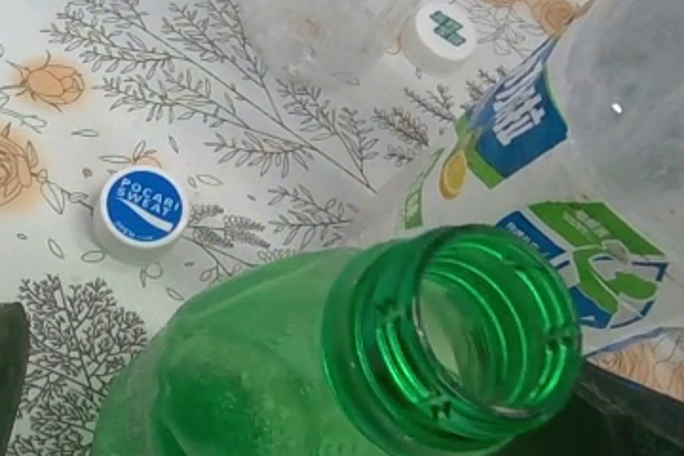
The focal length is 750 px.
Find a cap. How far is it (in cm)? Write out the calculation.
Position in the image: (143, 202)
Opposite edges: (106, 251), (169, 178)
Apparent span = sqrt((169 - 106)^2 + (251 - 178)^2) = 96 px
Physical span: about 3.1 cm
Depth = focal length * physical span / apparent span = 750 * 3.1 / 96 = 24.2 cm
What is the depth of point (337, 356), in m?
0.088
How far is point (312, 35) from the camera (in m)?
0.268
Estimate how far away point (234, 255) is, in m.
0.256
